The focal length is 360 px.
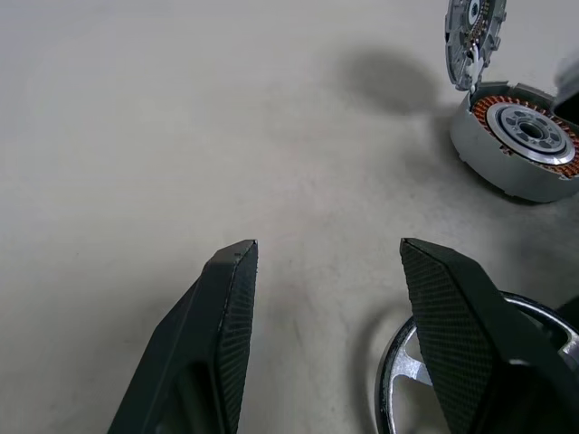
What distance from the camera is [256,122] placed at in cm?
20.1

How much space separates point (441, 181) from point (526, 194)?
0.04 metres

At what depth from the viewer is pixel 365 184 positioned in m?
0.19

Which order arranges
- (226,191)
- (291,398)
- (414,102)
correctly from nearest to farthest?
(291,398) → (226,191) → (414,102)

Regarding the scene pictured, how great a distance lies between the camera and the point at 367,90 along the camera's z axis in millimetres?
235

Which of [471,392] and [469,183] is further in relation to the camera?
[469,183]

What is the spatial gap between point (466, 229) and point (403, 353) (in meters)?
0.09

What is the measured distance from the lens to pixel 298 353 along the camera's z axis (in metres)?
0.13

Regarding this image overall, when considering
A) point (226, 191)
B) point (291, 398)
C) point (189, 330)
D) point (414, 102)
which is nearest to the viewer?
point (189, 330)

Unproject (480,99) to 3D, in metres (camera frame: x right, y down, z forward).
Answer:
(0.117, -0.073, 0.215)

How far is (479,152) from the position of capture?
0.19m

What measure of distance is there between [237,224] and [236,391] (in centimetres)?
9.5

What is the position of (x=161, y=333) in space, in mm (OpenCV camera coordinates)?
(-23, 21, 65)

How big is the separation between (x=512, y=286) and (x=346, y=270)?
3.15 inches

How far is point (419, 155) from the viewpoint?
208 mm

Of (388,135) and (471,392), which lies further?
(388,135)

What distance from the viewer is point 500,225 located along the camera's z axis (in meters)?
0.19

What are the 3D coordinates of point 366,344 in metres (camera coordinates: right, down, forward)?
(0.029, 0.048, 0.134)

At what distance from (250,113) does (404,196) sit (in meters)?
0.10

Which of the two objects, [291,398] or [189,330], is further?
[291,398]

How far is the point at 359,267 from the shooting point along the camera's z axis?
0.16m

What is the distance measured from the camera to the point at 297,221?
16.8 centimetres

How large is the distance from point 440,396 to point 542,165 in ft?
0.53
